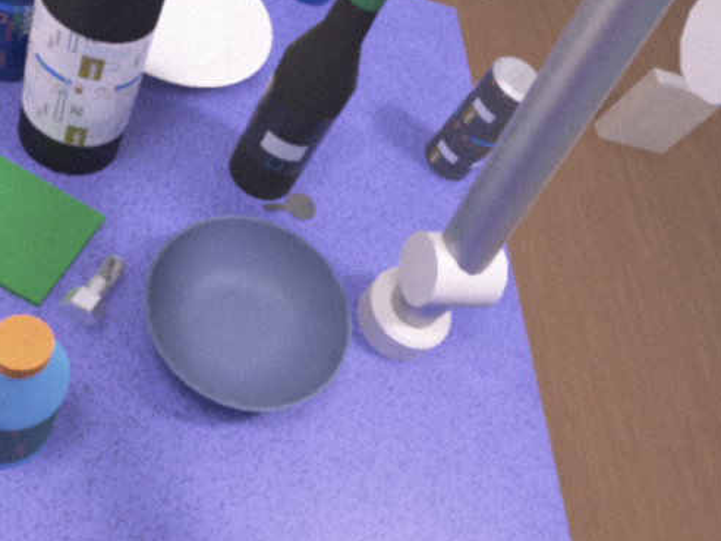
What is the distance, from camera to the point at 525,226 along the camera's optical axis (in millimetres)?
2031

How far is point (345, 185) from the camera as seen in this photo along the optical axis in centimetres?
72.8

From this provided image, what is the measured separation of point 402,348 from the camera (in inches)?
25.08

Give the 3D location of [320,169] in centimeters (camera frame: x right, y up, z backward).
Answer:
(-3.7, 9.4, -72.4)

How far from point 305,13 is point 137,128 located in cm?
25.4

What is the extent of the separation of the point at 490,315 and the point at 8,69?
457 millimetres

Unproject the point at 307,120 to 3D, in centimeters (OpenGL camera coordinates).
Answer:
(-4.0, 11.3, -59.1)

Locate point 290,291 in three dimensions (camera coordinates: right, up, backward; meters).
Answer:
(-0.056, -0.017, -0.632)

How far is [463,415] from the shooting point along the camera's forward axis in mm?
663

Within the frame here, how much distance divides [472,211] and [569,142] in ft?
0.274

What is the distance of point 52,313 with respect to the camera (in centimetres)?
55.3

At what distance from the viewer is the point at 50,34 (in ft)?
1.631

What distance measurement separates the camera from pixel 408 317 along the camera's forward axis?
63.0 cm

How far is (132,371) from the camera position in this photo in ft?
1.830

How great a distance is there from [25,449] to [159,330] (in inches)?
4.78

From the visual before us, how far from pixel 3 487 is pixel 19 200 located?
0.208m

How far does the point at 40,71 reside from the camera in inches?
20.77
